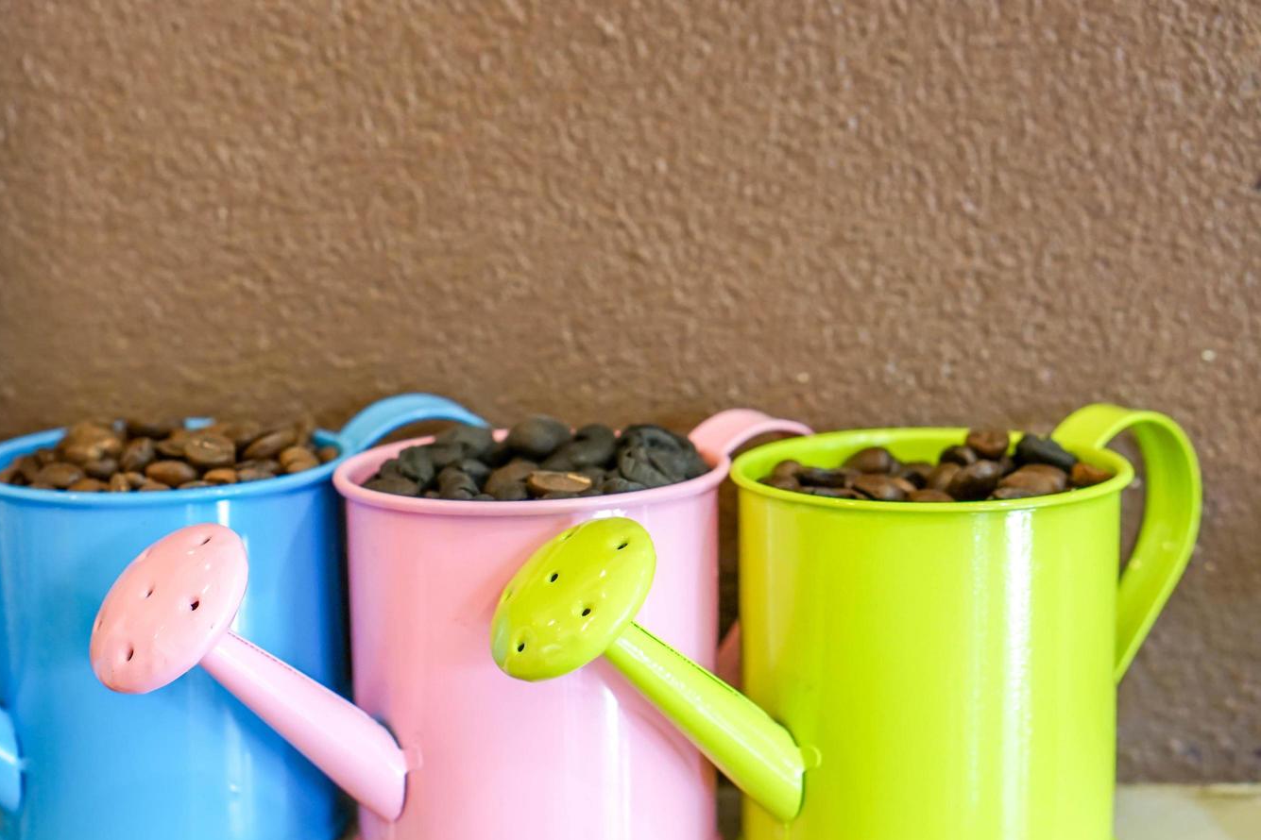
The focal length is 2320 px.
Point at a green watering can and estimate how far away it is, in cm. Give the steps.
Position in the image: (900, 667)
Opposite edges: (510, 672), (1133, 653)
Apparent size = sqrt((1133 - 510)^2 + (672 - 653)^2) = 623 px
Physical size: about 10.0 cm
Distance = focal length * physical size / apparent size = 2320 * 10.0 / 623 = 37.2 cm
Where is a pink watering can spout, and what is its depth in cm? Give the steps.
Position in the image: (197, 632)
Opposite edges: (122, 575), (404, 791)
Apparent size = sqrt((404 - 122)^2 + (791 - 575)^2) = 355 px
Physical size: about 5.5 cm
Distance = focal length * physical size / apparent size = 2320 * 5.5 / 355 = 35.9 cm
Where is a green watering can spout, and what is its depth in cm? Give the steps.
Position in the image: (602, 623)
Opposite edges: (526, 562), (802, 794)
Apparent size = sqrt((802 - 526)^2 + (794 - 562)^2) = 361 px
Physical size: about 5.5 cm
Distance = focal length * physical size / apparent size = 2320 * 5.5 / 361 = 35.3 cm
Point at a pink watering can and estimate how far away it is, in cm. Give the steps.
Position in the image: (451, 702)
Opposite edges: (109, 595), (711, 772)
Apparent size = sqrt((711 - 109)^2 + (772 - 595)^2) = 627 px
Physical size: about 10.2 cm
Distance = focal length * physical size / apparent size = 2320 * 10.2 / 627 = 37.7 cm
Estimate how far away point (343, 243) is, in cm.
42.9
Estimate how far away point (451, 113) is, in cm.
42.3
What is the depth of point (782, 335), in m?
0.426
